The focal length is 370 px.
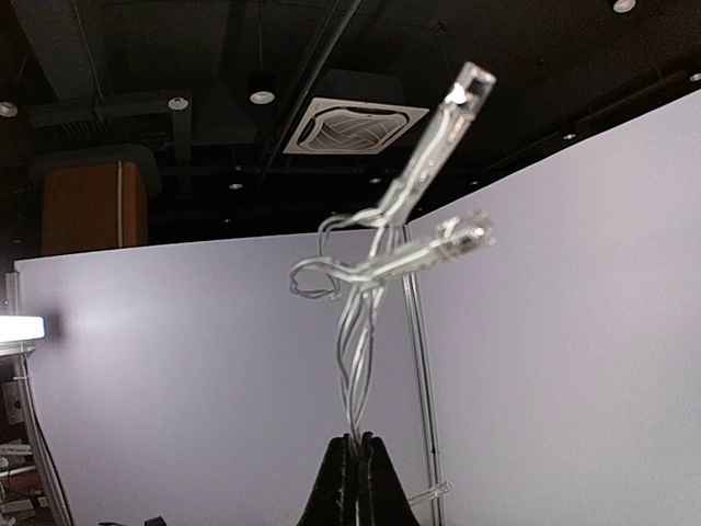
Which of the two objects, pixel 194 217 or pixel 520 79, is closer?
pixel 520 79

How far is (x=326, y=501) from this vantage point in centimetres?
6.3

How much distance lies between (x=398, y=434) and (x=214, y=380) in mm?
519

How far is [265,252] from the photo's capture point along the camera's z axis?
35.37 inches

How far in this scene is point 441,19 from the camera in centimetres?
247.8

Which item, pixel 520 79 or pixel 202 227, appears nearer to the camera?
pixel 520 79

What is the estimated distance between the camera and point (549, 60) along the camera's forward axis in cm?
296.5

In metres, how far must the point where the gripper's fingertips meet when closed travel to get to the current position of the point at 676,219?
0.544

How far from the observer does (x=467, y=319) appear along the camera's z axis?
0.835 m

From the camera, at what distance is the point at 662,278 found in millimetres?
408

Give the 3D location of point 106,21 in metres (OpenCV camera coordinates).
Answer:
(-1.696, -1.653, 1.823)

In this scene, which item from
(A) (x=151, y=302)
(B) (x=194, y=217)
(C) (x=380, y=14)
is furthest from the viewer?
(B) (x=194, y=217)

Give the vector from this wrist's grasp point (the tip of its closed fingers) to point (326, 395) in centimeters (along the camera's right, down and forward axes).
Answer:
(-6.5, 28.7, 80.8)

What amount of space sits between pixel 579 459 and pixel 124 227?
2853mm

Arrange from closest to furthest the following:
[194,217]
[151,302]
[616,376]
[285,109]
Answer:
[616,376] → [151,302] → [285,109] → [194,217]

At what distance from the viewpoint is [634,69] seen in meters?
2.732

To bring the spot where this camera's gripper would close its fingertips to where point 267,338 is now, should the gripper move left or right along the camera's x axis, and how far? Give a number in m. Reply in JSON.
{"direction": "left", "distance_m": 0.204}

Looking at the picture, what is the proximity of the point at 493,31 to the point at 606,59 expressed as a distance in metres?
1.370

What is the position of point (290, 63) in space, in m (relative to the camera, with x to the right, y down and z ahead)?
(-0.505, -1.625, 2.756)

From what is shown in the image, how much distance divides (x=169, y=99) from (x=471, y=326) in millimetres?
2484

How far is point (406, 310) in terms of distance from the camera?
102.7 centimetres

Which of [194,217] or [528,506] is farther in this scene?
[194,217]

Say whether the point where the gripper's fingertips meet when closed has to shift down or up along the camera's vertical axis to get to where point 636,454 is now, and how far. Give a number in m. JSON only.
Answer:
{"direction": "down", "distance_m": 0.263}

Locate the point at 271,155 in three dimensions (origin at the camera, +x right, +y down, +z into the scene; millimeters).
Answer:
(-761, -990, 3361)

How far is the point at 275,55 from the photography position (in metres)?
2.652

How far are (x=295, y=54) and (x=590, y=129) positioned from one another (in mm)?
3250

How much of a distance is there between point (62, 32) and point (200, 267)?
1.956m
